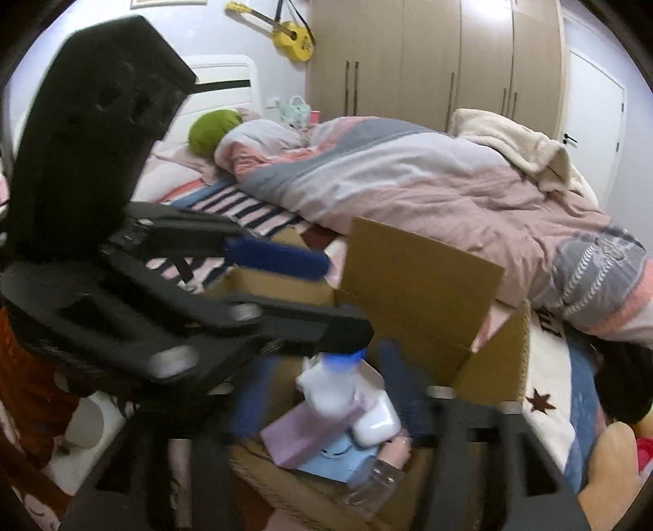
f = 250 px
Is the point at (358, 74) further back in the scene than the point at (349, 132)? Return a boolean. True
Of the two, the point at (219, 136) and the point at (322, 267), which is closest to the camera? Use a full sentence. Of the point at (219, 136) and the point at (322, 267), nearest the camera position is the point at (322, 267).
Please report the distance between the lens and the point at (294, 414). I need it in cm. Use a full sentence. The point at (294, 414) is at a depth of 18 centimetres.
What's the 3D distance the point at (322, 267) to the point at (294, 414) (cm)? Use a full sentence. Going straight from the point at (322, 267) to the point at (294, 414) covers 12 centimetres.
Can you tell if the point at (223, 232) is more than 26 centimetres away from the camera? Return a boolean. False
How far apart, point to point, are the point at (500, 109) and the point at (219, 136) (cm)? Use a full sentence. Measured in 3D, the distance from the point at (500, 109) to the point at (219, 136) is 186 centimetres.
